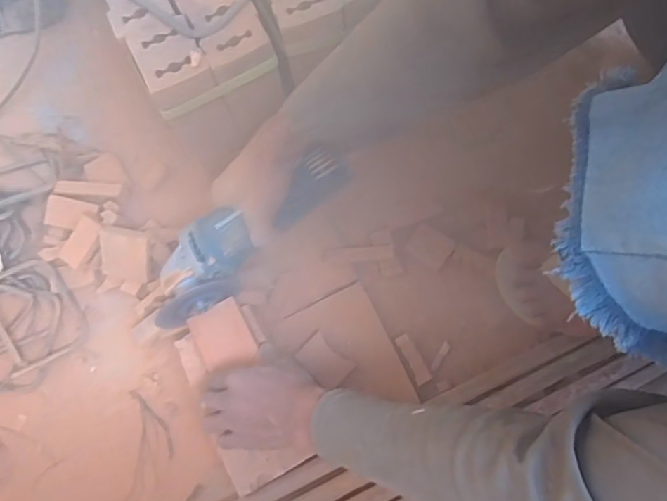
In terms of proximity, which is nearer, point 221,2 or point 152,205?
point 221,2

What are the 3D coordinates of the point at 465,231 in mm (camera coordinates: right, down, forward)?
(171, -25, 637)

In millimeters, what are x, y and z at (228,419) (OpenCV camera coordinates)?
(-104, 168, 501)

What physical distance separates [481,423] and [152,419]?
0.443 metres

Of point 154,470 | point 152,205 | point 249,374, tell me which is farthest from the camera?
point 152,205

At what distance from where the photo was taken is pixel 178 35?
19.65 inches

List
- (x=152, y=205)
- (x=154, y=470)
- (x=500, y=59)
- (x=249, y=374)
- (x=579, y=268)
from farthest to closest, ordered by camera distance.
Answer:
(x=152, y=205)
(x=154, y=470)
(x=249, y=374)
(x=500, y=59)
(x=579, y=268)

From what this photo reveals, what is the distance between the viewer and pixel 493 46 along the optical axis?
37.9 centimetres

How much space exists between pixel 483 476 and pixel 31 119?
77.0 centimetres

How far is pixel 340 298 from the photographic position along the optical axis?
63.5cm

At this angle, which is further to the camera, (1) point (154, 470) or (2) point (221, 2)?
(1) point (154, 470)

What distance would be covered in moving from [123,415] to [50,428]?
0.090m

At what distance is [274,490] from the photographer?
0.574m

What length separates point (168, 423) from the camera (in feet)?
2.039

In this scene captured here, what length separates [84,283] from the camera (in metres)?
0.664

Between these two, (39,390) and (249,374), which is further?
(39,390)

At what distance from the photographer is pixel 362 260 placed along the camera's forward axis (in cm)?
63.8

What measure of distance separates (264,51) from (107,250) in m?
0.322

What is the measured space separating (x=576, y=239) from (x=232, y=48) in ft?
1.228

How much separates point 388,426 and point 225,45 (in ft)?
1.253

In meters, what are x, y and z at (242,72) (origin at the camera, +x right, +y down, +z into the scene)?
(-0.091, -0.180, 0.508)

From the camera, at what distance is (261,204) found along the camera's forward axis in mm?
507

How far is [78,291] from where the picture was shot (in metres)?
0.665
